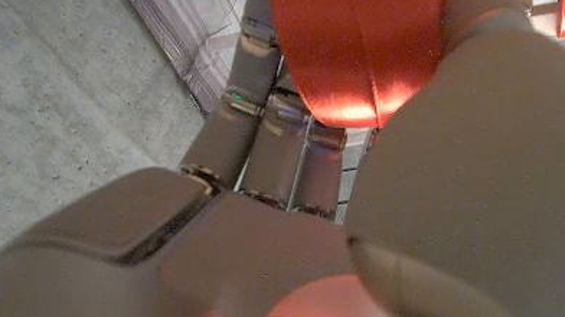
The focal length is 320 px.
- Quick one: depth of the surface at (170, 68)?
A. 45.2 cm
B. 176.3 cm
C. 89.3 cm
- C.
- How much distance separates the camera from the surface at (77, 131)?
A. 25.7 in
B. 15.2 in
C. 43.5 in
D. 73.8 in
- A.
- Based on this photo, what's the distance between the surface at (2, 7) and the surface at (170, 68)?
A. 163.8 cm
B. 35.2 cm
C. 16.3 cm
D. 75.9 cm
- B.
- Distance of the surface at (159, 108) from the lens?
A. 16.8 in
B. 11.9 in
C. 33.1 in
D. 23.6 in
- C.
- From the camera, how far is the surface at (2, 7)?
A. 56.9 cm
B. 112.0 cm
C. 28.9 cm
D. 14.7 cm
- A.
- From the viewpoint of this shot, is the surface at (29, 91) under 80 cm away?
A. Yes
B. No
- A.
